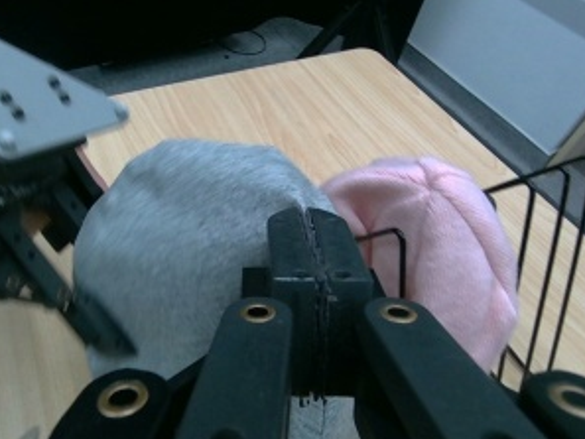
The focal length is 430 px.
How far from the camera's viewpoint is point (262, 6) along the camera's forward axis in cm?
166.5

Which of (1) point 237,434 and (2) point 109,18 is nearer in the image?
(1) point 237,434

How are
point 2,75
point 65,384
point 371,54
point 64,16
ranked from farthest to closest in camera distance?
point 64,16 → point 371,54 → point 65,384 → point 2,75

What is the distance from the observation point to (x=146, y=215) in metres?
0.172

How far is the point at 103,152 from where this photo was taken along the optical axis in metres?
0.457

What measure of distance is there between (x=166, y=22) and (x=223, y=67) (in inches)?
10.21

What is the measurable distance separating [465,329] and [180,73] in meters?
1.561

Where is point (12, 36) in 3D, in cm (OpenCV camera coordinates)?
(-84.8, -55.6, 123.4)

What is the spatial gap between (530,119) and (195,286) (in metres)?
1.570

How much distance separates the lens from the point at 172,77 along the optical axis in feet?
5.067

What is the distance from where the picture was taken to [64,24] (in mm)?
1295

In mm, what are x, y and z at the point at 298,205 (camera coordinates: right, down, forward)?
(2, -4, 135)

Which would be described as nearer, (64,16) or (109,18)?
(64,16)

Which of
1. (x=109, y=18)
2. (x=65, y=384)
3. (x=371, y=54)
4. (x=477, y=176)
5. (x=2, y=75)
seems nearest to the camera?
(x=2, y=75)

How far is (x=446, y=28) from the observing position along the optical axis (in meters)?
1.608

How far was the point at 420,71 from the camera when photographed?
175.6 cm

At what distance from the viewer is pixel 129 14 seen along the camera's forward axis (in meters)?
1.390

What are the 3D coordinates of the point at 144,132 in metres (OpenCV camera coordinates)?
(-0.172, -0.101, 0.486)

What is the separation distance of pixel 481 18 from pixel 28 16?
145.3 cm

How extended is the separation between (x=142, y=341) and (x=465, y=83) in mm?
1690

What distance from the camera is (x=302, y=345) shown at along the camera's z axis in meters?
0.082

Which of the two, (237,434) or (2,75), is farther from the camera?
(2,75)

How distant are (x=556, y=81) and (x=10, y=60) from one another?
5.066 feet
